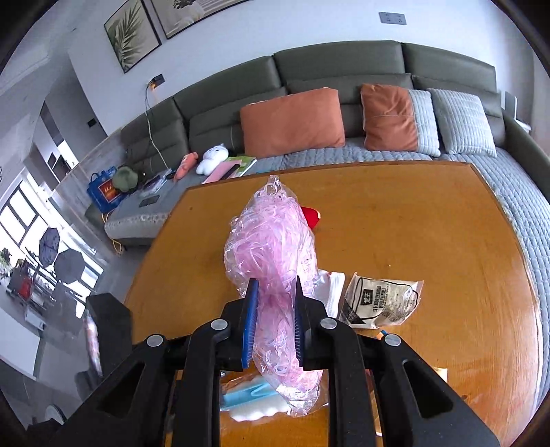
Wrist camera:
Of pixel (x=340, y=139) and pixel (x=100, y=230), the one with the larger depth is pixel (x=100, y=230).
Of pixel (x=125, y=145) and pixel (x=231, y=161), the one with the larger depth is pixel (x=125, y=145).
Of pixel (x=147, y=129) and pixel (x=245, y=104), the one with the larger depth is pixel (x=147, y=129).
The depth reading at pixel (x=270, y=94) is one hundred ten centimetres.
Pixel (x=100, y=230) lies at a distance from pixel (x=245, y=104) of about one hundred sixty-six centimetres.
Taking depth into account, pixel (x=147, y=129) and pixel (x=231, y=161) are ninety-seven centimetres apart.
